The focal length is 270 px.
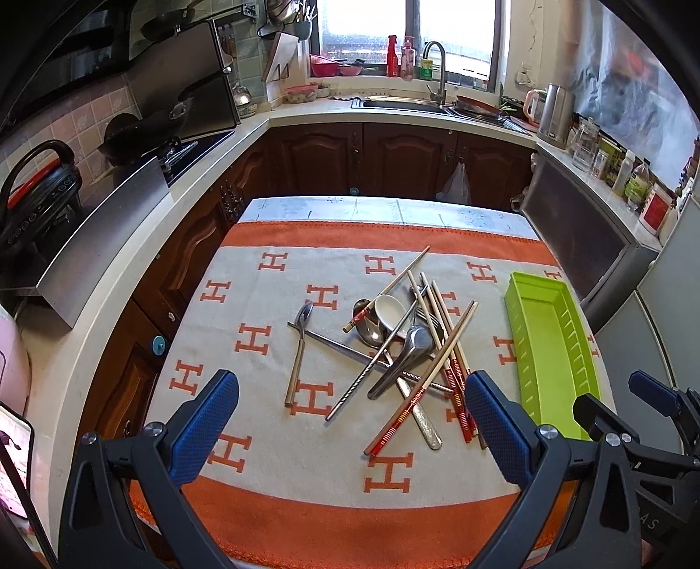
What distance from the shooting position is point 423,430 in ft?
0.860

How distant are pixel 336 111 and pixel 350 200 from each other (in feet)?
1.748

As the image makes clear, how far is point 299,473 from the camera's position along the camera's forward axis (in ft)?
0.771

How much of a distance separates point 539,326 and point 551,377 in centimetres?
8.8

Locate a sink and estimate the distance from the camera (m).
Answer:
(406,102), 1.036 m

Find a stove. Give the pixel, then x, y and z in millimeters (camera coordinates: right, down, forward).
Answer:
(191,155), at (-446, -404, 594)

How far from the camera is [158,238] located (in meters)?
0.374

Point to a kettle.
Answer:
(556, 109)

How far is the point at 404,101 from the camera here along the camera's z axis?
1051 millimetres

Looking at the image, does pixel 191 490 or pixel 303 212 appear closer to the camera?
pixel 191 490

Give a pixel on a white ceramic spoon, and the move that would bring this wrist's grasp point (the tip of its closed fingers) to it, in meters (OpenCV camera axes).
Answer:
(389, 308), offset (0.053, -0.020, 0.214)

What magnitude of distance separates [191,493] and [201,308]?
0.893 ft

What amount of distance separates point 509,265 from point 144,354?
0.673 meters

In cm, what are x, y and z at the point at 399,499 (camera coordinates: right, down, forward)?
(5.2, 20.5, 21.4)

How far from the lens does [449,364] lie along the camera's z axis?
0.306 metres

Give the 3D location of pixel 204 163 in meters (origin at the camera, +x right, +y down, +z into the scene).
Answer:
(-0.356, -0.333, 0.541)

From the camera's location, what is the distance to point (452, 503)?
0.205m

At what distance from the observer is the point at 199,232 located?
54.0 centimetres

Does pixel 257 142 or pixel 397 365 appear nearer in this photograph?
pixel 397 365

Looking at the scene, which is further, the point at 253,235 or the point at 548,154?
the point at 548,154

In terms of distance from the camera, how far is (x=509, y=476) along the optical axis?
6.2cm
